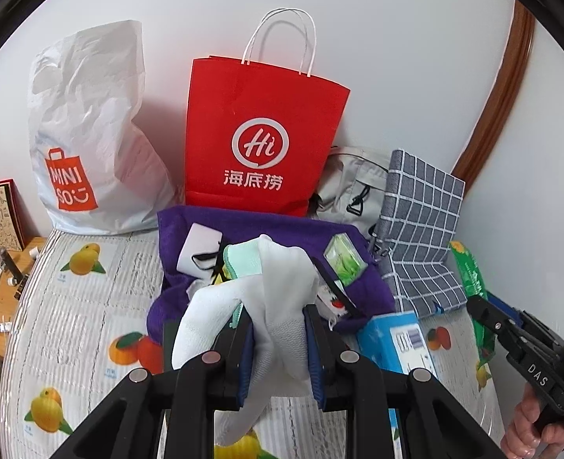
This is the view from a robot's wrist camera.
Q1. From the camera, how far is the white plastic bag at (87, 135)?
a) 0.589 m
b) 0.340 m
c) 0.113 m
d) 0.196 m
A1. d)

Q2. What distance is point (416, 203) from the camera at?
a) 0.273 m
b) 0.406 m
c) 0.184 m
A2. b)

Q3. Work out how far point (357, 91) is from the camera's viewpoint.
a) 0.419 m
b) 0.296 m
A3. a)

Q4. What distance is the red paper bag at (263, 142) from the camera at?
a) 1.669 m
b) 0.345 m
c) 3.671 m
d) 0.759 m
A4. b)

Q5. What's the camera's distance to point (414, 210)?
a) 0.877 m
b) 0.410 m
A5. b)

